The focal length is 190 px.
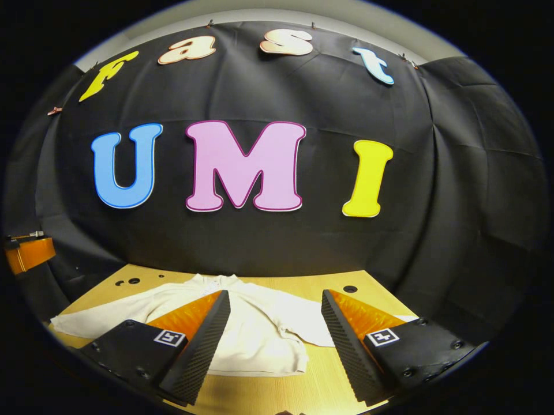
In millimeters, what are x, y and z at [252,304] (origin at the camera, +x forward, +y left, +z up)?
(484, 73, -331)

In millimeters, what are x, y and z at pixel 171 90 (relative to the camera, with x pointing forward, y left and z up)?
(439, 365, 466)

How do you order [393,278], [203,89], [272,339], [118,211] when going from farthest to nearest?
[393,278] → [118,211] → [203,89] → [272,339]

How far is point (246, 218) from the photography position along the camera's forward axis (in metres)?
0.581

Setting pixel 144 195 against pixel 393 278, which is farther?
pixel 393 278

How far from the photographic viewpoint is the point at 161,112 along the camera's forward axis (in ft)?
1.507

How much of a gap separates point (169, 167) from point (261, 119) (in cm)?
33.4

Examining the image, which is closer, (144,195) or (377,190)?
(144,195)

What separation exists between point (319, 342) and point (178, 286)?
507mm

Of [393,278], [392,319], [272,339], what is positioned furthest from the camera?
[393,278]

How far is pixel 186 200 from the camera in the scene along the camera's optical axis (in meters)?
0.538

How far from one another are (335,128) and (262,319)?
699 mm

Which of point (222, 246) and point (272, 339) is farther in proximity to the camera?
point (222, 246)

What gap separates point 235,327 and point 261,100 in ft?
2.429

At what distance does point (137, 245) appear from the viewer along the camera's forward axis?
1.898 feet

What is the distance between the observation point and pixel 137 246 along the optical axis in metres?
0.579

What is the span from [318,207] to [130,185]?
0.667 meters

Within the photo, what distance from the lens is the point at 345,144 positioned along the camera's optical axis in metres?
0.570

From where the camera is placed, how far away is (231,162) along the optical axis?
1.705 feet

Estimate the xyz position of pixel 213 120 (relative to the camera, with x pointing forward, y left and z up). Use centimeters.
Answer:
(48.4, 19.3, 30.4)

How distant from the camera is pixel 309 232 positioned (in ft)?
2.050

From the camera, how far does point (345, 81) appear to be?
0.514 meters

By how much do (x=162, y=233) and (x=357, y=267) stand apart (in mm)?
804
